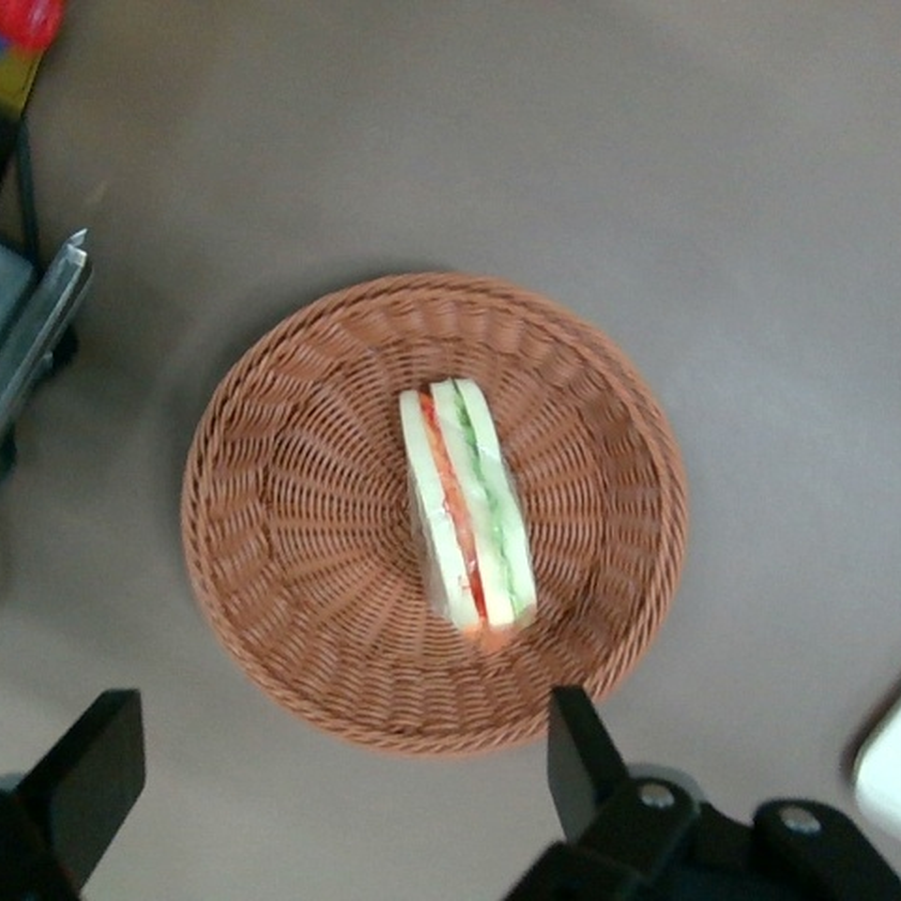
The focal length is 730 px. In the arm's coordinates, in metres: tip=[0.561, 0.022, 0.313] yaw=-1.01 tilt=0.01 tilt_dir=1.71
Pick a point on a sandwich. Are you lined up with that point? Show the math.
Sandwich: pixel (481, 582)
Where the gripper would land: (425, 490)
Gap right in the image ≈ 0.028 m
Gap up in the image ≈ -0.040 m
Image right, in the arm's axes = (cos(yaw), sin(yaw)) = (cos(-1.01), sin(-1.01)) = (0.532, -0.847)
Image up, in the arm's axes = (-sin(yaw), cos(yaw)) = (0.847, 0.532)
Move = gap right × image right + gap up × image up = 0.028 × (0.532, -0.847) + (-0.040) × (0.847, 0.532) = (-0.019, -0.045) m
Target = tip + move = (0.561, 0.022) + (-0.019, -0.045) = (0.542, -0.023) m
Distance to move = √((-0.019)² + (-0.045)²) = 0.049 m
Lined up (within 0.02 m)? 0.049 ≥ 0.02, so no
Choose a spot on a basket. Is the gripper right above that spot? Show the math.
Basket: pixel (297, 530)
Where the gripper would land: (425, 490)
Gap right in the image ≈ -0.084 m
Gap up in the image ≈ -0.040 m
Image right, in the arm's axes = (cos(yaw), sin(yaw)) = (cos(-1.01), sin(-1.01)) = (0.532, -0.847)
Image up, in the arm's axes = (-sin(yaw), cos(yaw)) = (0.847, 0.532)
Move = gap right × image right + gap up × image up = -0.084 × (0.532, -0.847) + (-0.040) × (0.847, 0.532) = (-0.079, 0.050) m
Target = tip + move = (0.561, 0.022) + (-0.079, 0.050) = (0.482, 0.072) m
Distance to move = √((-0.079)² + 0.050²) = 0.093 m
Lined up (within 0.02 m)? 0.093 ≥ 0.02, so no
